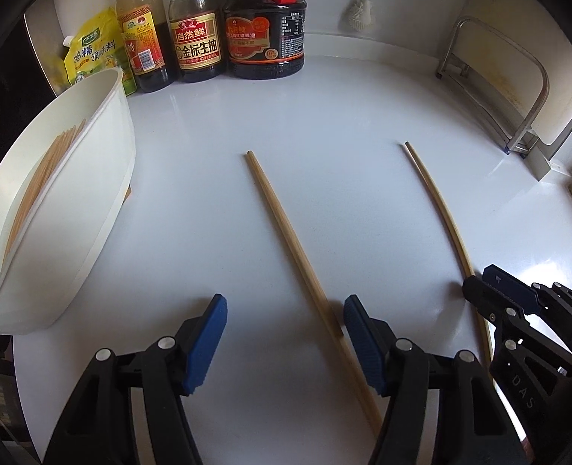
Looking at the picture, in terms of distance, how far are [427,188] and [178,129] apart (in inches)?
9.33

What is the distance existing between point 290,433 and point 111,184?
19.0cm

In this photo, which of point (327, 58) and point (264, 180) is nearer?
point (264, 180)

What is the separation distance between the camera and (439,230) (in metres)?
0.148

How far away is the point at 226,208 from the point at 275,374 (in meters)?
0.108

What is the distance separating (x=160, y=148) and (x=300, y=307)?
18.5cm

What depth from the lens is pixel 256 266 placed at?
13.4cm

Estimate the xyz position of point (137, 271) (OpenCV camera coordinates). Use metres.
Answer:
(-0.100, 0.025, 0.130)

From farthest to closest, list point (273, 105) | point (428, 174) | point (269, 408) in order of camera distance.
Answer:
1. point (273, 105)
2. point (428, 174)
3. point (269, 408)

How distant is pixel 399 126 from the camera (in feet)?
0.667

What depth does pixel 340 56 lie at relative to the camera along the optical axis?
292mm

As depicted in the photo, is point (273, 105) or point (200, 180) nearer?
point (200, 180)

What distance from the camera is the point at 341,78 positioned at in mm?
250

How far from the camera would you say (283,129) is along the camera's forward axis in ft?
0.628

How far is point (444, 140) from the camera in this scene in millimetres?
200

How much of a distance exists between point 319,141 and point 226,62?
0.200m

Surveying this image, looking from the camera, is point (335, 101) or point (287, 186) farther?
point (335, 101)

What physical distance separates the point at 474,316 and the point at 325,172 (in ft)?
0.519

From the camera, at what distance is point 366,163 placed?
0.175 m

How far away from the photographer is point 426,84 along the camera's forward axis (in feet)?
0.905

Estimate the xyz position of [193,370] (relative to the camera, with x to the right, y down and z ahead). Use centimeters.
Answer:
(-3.3, 4.8, 6.6)

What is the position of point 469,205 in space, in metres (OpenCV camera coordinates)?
(0.168, -0.026, 0.161)

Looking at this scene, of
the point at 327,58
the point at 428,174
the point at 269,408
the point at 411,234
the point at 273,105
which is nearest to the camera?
the point at 269,408
